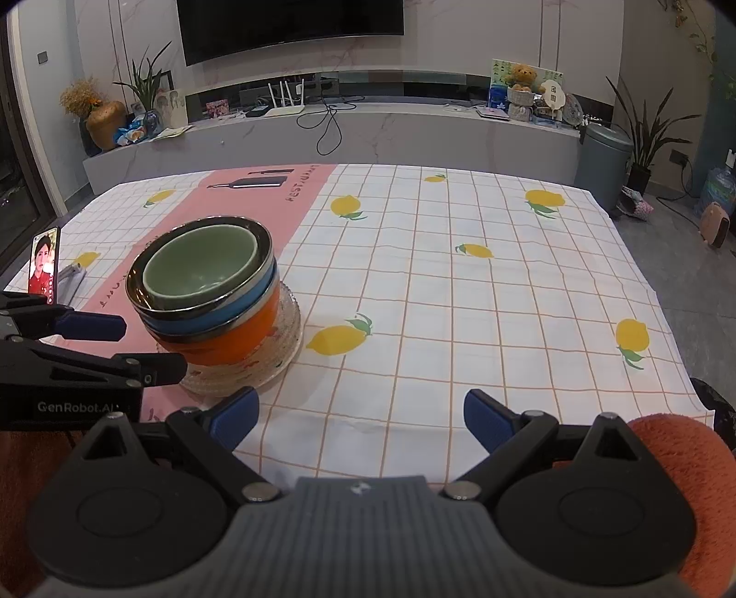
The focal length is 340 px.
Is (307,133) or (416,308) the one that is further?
(307,133)

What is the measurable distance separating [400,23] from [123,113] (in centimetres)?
184.9

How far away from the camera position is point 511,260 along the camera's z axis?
0.312 m

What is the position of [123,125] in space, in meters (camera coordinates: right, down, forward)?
(-1.603, -1.263, 1.678)

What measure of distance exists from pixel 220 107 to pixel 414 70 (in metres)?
1.114

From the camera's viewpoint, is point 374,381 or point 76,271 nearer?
point 374,381

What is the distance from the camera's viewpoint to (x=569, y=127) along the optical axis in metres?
1.283

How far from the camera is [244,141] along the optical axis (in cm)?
153.6

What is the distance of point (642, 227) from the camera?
1165mm

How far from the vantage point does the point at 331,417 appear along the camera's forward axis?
0.202m

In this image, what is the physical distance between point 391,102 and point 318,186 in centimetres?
140.6

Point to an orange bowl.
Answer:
[243,337]

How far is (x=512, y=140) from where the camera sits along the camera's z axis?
1316 millimetres

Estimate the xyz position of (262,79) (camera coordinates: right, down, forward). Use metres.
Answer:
(-0.531, -1.260, 1.516)

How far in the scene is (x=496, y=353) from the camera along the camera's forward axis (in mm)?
231

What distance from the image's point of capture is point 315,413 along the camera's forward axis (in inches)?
8.05

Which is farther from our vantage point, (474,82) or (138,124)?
(138,124)

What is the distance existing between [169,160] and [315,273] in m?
1.921
